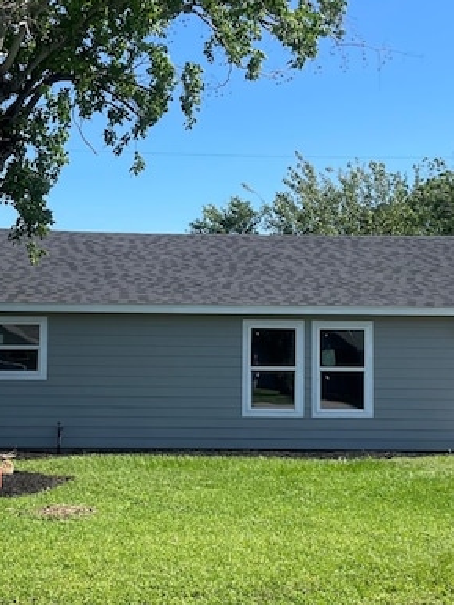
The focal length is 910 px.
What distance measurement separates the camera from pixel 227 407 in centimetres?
1479

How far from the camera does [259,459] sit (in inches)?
502

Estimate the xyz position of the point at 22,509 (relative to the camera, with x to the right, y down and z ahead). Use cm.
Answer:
(-194, 199, 870)

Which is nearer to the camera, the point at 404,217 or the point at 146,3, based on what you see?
the point at 146,3

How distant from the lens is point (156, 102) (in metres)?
12.2

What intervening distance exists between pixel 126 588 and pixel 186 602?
20.2 inches

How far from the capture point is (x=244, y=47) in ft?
39.1

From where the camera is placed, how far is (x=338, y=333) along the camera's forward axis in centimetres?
1487

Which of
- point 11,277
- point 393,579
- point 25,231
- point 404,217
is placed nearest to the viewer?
point 393,579

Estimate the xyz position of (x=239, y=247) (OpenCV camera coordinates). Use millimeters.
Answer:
(250, -1036, 17454)

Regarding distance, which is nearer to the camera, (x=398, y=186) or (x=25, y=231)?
(x=25, y=231)

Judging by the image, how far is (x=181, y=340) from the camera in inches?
586

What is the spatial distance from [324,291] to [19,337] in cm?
504

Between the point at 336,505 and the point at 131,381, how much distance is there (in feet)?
21.2

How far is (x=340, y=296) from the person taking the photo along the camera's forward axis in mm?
14796

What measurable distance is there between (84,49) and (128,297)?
169 inches

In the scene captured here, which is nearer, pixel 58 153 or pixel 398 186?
pixel 58 153

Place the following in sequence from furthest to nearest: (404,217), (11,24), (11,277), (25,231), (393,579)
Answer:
(404,217) > (11,277) > (25,231) > (11,24) > (393,579)

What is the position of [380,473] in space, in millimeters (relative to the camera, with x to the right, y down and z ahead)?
(1920, 2137, 11176)

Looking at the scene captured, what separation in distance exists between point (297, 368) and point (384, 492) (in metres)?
5.18

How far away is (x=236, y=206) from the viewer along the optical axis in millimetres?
48488

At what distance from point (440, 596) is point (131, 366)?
977 centimetres

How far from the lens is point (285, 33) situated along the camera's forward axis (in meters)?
11.9
